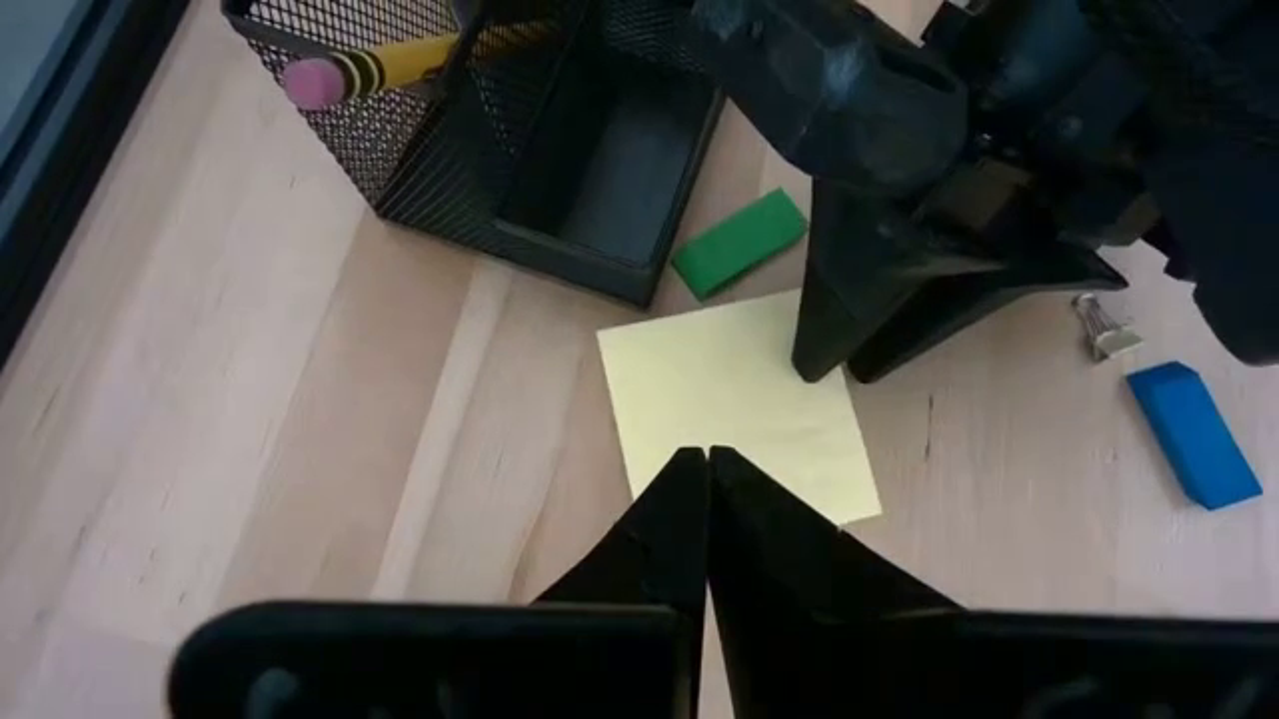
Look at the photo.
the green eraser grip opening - 0.8 in
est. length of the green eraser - 2.0 in
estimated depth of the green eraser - 9.3 in
